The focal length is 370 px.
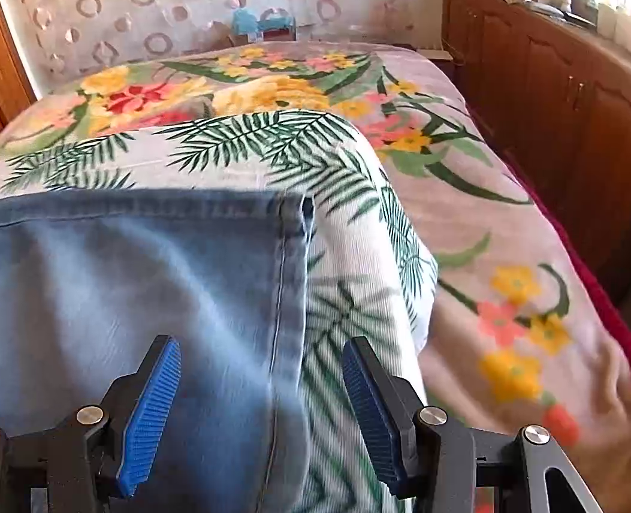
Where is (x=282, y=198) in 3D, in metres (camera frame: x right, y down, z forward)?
(-0.020, -0.035, 0.225)

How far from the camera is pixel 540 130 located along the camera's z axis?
1178 millimetres

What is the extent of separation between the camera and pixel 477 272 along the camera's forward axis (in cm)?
53.1

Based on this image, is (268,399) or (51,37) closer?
(268,399)

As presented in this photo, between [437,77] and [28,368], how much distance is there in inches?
47.92

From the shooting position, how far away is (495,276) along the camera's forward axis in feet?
1.719

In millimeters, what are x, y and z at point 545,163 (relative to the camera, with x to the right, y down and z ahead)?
(872, -335, 1187)

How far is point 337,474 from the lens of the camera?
0.420 ft

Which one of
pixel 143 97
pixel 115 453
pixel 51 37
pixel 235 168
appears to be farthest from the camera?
pixel 51 37

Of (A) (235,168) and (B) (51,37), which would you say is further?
(B) (51,37)

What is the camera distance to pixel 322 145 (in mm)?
274

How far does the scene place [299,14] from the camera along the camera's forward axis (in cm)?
169.7

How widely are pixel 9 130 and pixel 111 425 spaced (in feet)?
4.228

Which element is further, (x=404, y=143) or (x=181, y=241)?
(x=404, y=143)

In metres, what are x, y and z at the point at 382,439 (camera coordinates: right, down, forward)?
(0.017, 0.042, 0.079)

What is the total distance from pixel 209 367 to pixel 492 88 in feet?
5.731

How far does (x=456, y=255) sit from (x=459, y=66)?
158.6 cm

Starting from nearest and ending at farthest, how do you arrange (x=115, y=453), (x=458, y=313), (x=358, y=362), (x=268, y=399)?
(x=115, y=453) → (x=358, y=362) → (x=268, y=399) → (x=458, y=313)

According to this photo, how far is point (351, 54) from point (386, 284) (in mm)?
1196

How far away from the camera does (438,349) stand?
45.9cm

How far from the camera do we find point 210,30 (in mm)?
1728

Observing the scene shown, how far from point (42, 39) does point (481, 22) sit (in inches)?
93.13

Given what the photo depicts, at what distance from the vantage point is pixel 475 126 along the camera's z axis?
0.862 m
